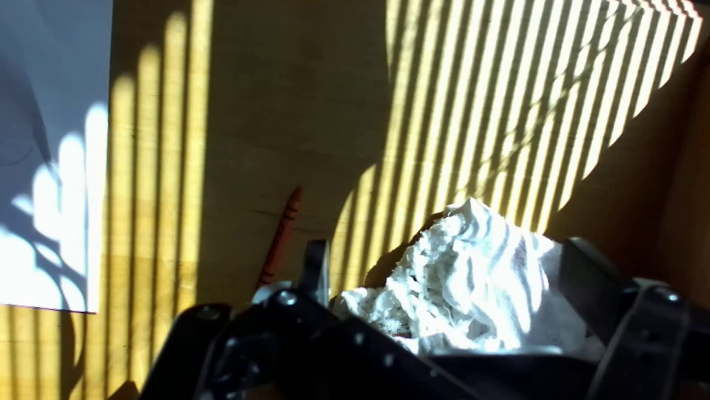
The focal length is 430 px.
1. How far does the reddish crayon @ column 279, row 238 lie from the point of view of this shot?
I'd say 0.317m.
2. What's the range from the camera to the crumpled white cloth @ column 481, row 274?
Around 0.298m.
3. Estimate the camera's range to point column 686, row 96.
It's 0.340m away.
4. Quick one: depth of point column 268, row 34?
0.293m or so.
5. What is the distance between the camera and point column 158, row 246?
Somewhere near 0.312m.
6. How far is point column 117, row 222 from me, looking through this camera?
Approximately 0.306m.
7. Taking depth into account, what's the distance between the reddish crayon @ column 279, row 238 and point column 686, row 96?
Around 0.339m, point to point.
